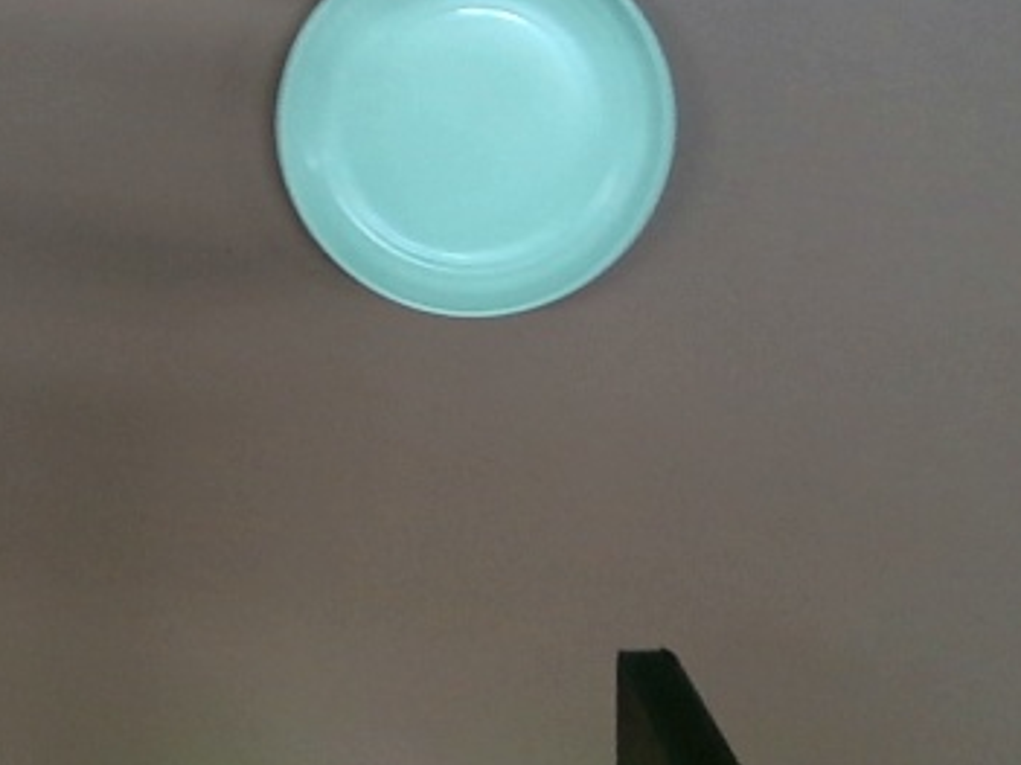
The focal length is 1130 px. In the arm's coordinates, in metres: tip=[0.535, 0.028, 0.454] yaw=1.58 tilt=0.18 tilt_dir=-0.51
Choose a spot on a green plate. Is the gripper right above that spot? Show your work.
Green plate: at (475, 94)
Going straight down, the gripper lands at: (430, 112)
Offset right in the image ≈ 0.023 m
Offset up in the image ≈ 0.010 m
Image right, in the arm's axes = (cos(yaw), sin(yaw)) = (cos(1.58), sin(1.58)) = (-0.009, 1.000)
Image up, in the arm's axes = (-sin(yaw), cos(yaw)) = (-1.000, -0.009)
Move = offset right * image right + offset up * image up = 0.023 * (-0.009, 1.000) + 0.010 * (-1.000, -0.009) = (-0.010, 0.023) m
Goal = tip + move = (0.535, 0.028) + (-0.010, 0.023) = (0.525, 0.051) m
Length of the move = sqrt((-0.010)^2 + 0.023^2) = 0.025 m
Lined up (within 0.02 m)? 0.025 >= 0.02, so no
